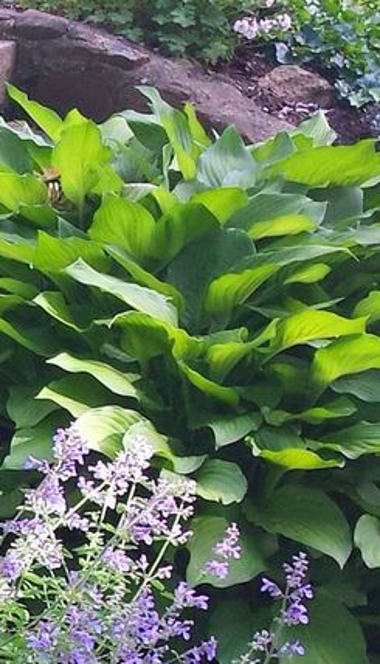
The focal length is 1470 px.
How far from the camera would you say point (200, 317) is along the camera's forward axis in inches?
128

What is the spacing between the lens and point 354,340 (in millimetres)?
2956

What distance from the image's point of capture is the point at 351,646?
2.72 metres

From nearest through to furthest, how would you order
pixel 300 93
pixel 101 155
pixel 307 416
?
1. pixel 307 416
2. pixel 101 155
3. pixel 300 93

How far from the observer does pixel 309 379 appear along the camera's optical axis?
3062mm

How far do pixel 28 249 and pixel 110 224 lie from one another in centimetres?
19

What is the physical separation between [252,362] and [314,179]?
0.80 metres

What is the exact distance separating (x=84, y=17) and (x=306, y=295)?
286cm

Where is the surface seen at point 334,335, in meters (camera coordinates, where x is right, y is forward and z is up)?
(0.30, 3.05, -0.01)

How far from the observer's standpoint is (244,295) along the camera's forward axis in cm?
319

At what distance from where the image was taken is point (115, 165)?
3.78 m

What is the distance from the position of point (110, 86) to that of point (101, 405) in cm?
254

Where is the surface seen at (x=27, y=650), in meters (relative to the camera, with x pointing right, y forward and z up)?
(-0.25, 2.20, -0.48)

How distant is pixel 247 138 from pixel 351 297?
1847 millimetres

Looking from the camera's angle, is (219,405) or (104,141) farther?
(104,141)

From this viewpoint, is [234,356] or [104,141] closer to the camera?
[234,356]

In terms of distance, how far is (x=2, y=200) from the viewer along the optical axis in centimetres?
354

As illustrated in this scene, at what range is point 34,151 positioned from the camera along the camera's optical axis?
373 centimetres

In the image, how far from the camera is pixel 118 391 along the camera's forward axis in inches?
115

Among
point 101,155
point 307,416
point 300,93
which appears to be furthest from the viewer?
point 300,93

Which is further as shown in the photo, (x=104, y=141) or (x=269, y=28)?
(x=269, y=28)

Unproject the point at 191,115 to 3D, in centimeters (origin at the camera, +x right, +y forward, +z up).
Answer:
(0, 399, 59)

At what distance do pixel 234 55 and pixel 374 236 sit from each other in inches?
109
